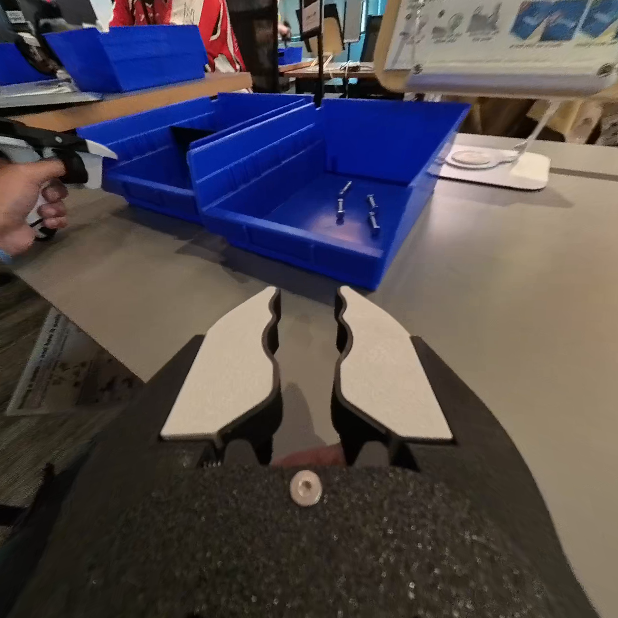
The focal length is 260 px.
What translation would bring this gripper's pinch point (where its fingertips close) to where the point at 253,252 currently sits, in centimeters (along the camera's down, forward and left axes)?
(-5.8, 16.4, 6.6)

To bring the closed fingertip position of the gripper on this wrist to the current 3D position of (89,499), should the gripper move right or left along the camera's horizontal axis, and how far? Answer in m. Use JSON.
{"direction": "left", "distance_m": 0.043}

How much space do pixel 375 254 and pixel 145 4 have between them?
1.525m

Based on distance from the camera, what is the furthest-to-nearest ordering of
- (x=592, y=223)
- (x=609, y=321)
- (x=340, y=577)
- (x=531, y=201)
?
1. (x=531, y=201)
2. (x=592, y=223)
3. (x=609, y=321)
4. (x=340, y=577)

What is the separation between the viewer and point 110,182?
1.216 feet

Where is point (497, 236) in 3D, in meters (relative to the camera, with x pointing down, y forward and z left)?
(-0.086, 0.305, -0.222)

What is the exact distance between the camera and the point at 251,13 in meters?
1.256

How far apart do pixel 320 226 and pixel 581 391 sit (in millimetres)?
285

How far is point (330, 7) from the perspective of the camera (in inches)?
76.99

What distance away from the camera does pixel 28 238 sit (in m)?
0.300

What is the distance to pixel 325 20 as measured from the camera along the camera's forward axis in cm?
204.9

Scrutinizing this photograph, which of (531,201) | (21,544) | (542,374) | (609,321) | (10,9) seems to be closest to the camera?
(542,374)

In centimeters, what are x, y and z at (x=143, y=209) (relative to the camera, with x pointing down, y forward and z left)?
(-15.3, 39.9, 25.5)

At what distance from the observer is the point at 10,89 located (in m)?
0.722

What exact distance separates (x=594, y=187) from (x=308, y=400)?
1.679 ft

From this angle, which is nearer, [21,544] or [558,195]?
[21,544]

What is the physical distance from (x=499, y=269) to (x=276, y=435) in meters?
0.266

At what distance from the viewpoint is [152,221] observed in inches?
14.71

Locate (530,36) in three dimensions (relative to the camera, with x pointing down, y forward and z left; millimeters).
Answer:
(-311, 295, -252)

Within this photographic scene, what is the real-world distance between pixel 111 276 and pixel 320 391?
26.8 cm

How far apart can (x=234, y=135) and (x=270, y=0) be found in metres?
1.536

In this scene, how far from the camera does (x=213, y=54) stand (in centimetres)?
99.8

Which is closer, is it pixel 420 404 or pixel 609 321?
pixel 420 404

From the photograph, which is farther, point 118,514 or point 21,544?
point 21,544

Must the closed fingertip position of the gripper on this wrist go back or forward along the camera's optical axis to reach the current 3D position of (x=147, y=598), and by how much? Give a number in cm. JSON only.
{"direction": "back", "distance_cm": 10.6}

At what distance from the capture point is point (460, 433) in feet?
0.206

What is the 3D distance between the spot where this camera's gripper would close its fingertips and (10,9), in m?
1.420
